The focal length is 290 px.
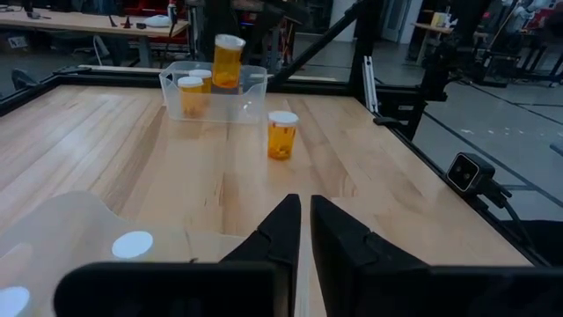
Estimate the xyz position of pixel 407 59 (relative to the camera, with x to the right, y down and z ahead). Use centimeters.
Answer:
(178.5, -146.8, 408.0)

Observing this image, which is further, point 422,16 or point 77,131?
point 422,16

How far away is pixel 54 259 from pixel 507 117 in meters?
3.751

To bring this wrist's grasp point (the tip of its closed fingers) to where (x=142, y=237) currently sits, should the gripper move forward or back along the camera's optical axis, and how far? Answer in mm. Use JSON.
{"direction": "forward", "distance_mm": 103}

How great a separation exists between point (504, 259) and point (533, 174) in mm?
2172

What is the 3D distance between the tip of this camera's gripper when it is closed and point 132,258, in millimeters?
151

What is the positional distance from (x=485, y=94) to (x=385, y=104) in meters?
3.788

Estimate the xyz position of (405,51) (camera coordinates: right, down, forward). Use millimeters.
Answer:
(2006, -1817, 4684)

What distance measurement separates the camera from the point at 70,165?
0.391 m

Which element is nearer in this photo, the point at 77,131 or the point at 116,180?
the point at 116,180

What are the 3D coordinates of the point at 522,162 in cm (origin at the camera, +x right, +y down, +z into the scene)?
(175.7, 0.8, 206.9)

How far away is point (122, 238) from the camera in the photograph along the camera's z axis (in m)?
0.210

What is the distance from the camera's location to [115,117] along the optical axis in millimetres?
538

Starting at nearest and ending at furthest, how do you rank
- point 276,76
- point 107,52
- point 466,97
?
point 276,76
point 107,52
point 466,97

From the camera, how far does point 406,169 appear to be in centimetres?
46.9

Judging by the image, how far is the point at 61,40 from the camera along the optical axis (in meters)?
3.150

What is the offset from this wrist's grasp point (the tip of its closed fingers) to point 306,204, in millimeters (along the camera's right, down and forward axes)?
(19, 37, 258)

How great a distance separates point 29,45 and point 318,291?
4438mm

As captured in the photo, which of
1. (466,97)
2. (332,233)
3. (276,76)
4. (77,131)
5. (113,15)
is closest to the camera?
(332,233)

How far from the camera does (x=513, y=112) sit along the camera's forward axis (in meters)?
3.131

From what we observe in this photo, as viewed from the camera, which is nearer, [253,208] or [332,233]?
[332,233]

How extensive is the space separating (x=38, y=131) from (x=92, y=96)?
183 mm

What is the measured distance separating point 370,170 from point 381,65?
137.24 inches

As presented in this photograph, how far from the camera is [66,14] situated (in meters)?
2.169

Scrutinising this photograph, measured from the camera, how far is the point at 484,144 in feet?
7.499

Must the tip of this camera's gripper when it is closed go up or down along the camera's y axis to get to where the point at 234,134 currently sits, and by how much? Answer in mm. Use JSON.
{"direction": "up", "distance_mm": 69}

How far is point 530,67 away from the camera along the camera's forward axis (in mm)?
3665
